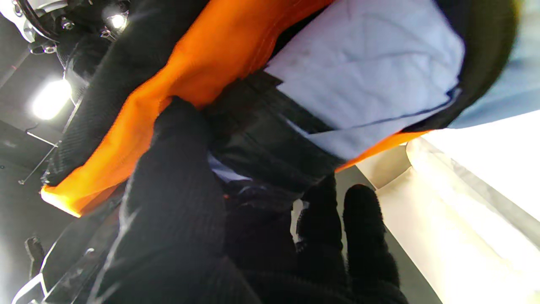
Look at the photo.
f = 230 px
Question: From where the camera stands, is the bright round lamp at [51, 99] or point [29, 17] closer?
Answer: point [29, 17]

